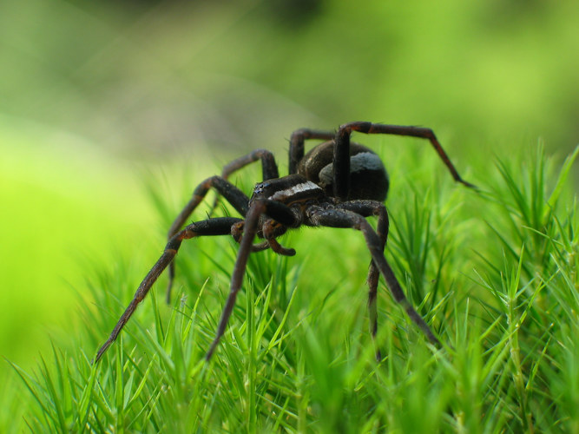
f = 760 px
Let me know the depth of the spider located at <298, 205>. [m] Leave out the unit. 0.086
